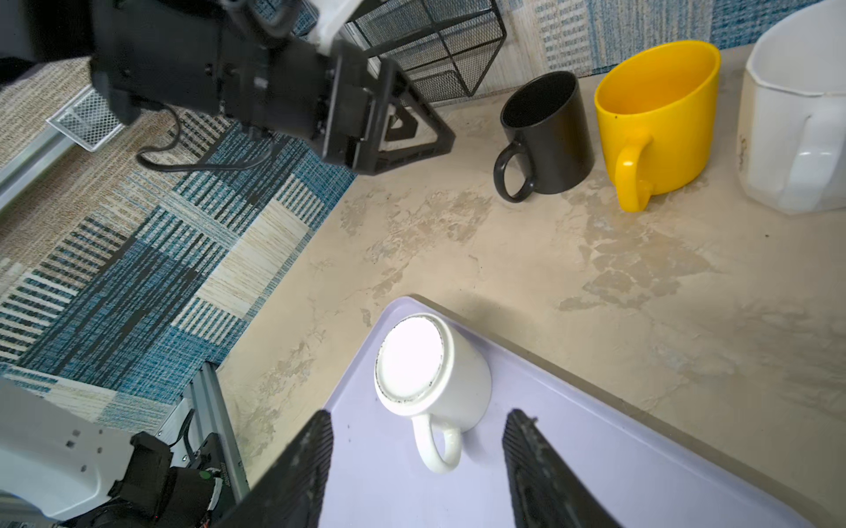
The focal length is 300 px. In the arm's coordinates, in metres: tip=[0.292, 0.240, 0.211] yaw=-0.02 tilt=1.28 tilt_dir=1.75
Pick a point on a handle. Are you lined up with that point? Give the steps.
Handle: at (439, 464)
Going straight down, the gripper lands at: (560, 498)
Error right in the image ≈ -0.070 m
Error up in the image ≈ 0.020 m
Image right, in the arm's axes = (cos(yaw), sin(yaw)) = (cos(-0.02), sin(-0.02)) = (1.000, -0.020)
Image up, in the arm's axes = (-sin(yaw), cos(yaw)) = (0.020, 1.000)
Move = error right * image right + error up * image up = -0.070 * (1.000, -0.020) + 0.020 * (0.020, 1.000) = (-0.070, 0.021) m
New position = tip + move = (0.292, 0.240) + (-0.070, 0.021) = (0.222, 0.261) m
Distance to move = sqrt((-0.070)^2 + 0.021^2) = 0.073 m
Lined up (within 0.02 m)? 0.073 >= 0.02, so no
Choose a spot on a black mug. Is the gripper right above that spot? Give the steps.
Black mug: at (536, 111)
Going straight down, the gripper lands at: (560, 498)
Error right in the image ≈ 0.099 m (measured in the arm's xy plane; from this camera angle, the point appears left of the landing spot)
Error up in the image ≈ 0.338 m
Image right, in the arm's axes = (cos(yaw), sin(yaw)) = (cos(-0.02), sin(-0.02)) = (1.000, -0.020)
Image up, in the arm's axes = (-sin(yaw), cos(yaw)) = (0.020, 1.000)
Move = error right * image right + error up * image up = 0.099 * (1.000, -0.020) + 0.338 * (0.020, 1.000) = (0.106, 0.336) m
New position = tip + move = (0.292, 0.240) + (0.106, 0.336) = (0.398, 0.576) m
Distance to move = sqrt(0.106^2 + 0.336^2) = 0.352 m
Lined up (within 0.02 m)? 0.352 >= 0.02, so no
